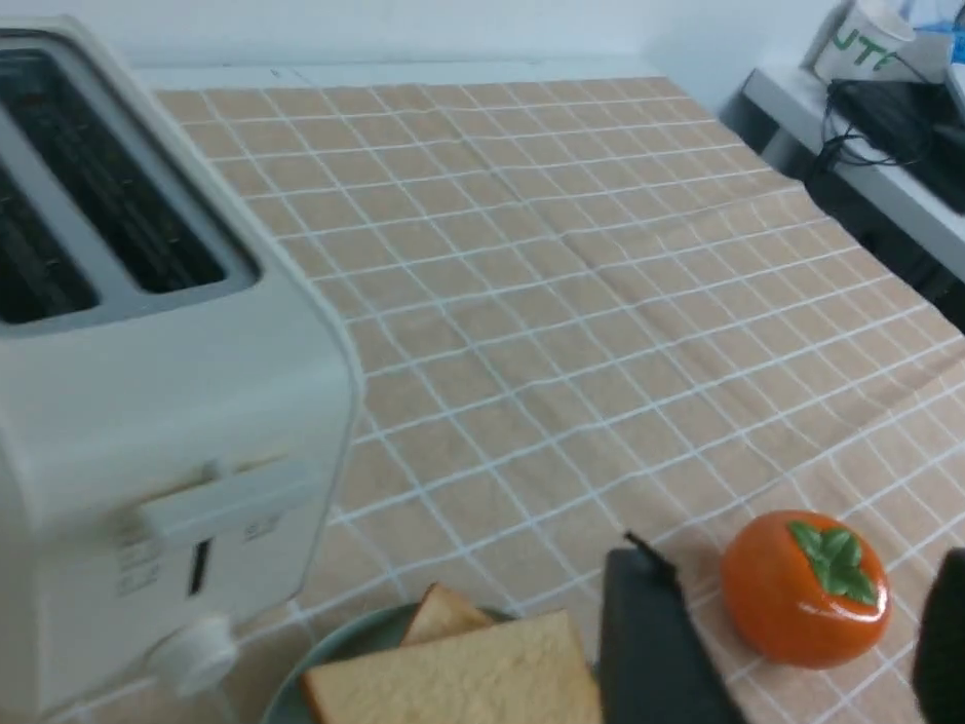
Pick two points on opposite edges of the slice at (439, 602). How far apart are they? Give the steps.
Real size: about 2.4 cm
Edge pixels: (435, 583), (447, 636)
Size in the image = sqrt((447 - 435)^2 + (636 - 583)^2) = 54 px
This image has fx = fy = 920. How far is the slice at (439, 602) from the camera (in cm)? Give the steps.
Depth = focal length * real size / size in the image = 920 * 2.4 / 54 = 40.9 cm
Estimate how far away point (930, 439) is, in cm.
68.2
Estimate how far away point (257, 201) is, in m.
0.596
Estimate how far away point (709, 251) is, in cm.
76.1
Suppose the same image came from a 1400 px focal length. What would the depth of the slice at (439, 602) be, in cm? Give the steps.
Depth = focal length * real size / size in the image = 1400 * 2.4 / 54 = 62.2 cm
